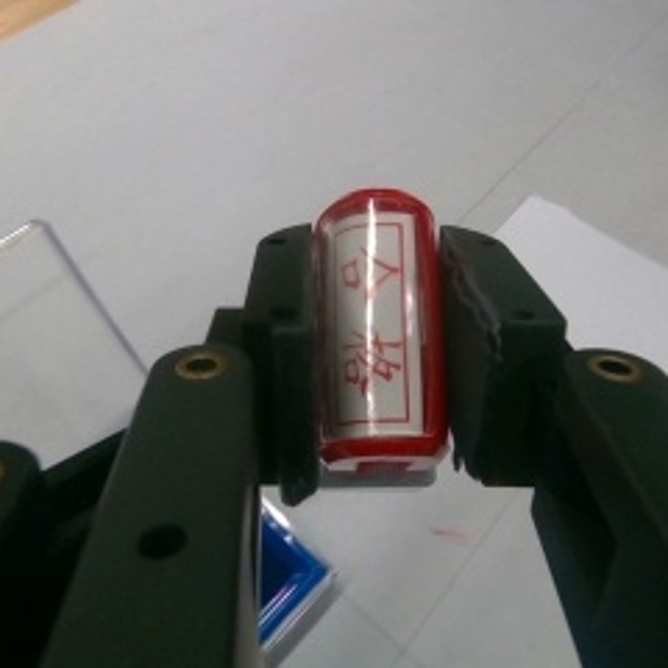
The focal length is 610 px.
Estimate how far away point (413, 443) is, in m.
0.10
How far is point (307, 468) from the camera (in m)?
0.09
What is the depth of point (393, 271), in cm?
10.5
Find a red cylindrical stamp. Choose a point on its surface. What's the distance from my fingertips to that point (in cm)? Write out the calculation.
Where the fingertips would meet: pixel (360, 308), depth ≈ 10.8 cm
Red cylindrical stamp: pixel (379, 352), depth ≈ 10.1 cm
Forward = object depth - fingertip depth = 10.1 - 10.8 = -0.7 cm
Right of the fingertips ≈ 0.3 cm
Down from the fingertips ≈ 0.8 cm
Distance = sqrt(forward^2 + right^2 + down^2) = sqrt((-0.7)^2 + 0.3^2 + 0.8^2) = 1.1 cm
